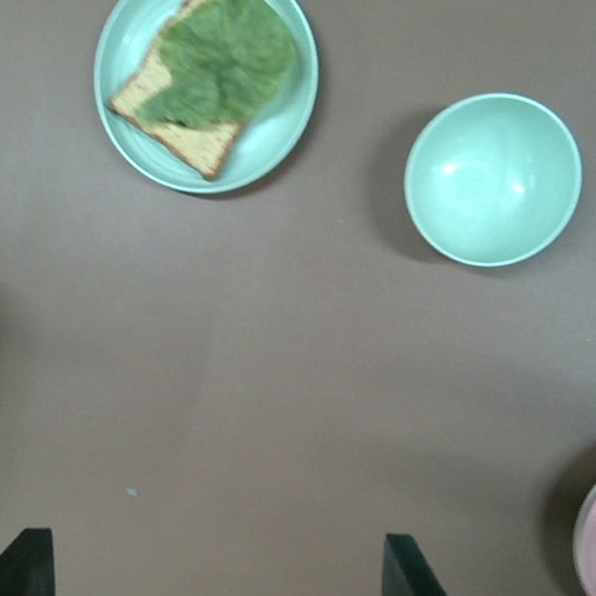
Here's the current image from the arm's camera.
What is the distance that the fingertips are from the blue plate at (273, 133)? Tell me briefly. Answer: That's about 42.2 centimetres.
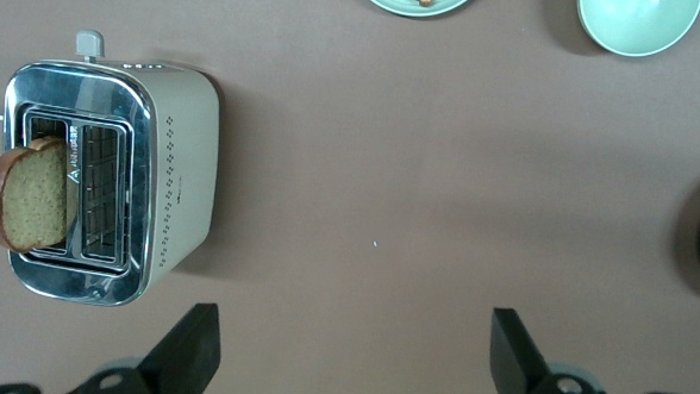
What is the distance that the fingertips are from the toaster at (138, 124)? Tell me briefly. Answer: That's about 36.9 centimetres.
